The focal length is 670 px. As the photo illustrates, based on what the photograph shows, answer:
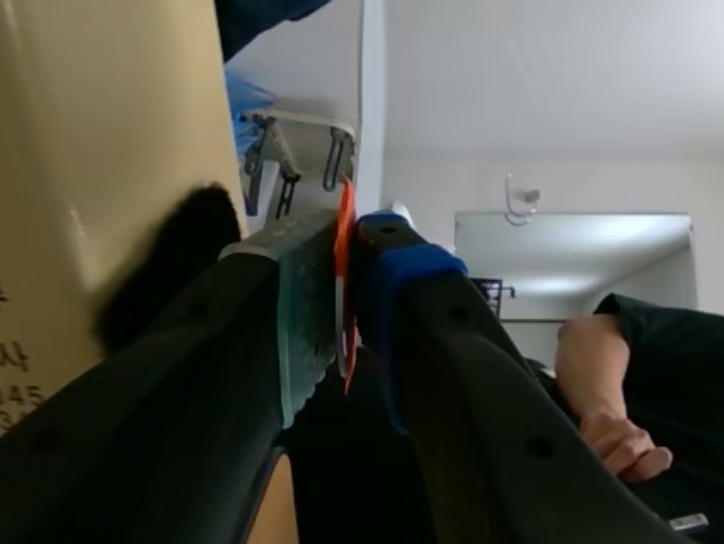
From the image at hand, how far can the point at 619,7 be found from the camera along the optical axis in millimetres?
1508

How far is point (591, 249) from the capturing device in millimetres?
2760

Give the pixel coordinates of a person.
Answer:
(692,401)

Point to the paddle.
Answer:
[346, 277]

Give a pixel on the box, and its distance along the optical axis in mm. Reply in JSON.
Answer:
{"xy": [45, 118], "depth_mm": 123}

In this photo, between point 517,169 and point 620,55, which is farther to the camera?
point 517,169

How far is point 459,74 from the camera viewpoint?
1.95m

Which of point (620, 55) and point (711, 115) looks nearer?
point (620, 55)

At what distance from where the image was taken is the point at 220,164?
7.89 inches

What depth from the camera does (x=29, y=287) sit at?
13.7 centimetres

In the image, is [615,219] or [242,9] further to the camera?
[615,219]

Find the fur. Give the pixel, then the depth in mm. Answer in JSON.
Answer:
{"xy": [172, 265], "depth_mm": 172}

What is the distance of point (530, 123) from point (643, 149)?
1.577 ft

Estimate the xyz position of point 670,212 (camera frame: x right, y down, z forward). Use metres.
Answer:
(1.171, -0.225, 2.441)

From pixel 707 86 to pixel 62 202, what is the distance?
2080 mm

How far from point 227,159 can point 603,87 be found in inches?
76.67

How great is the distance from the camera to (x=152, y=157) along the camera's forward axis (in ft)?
0.53

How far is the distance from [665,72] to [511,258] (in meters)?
1.26

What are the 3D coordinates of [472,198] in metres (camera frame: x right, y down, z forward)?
(0.442, -0.294, 2.630)

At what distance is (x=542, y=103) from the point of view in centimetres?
207.2

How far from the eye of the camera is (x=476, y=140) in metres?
2.45
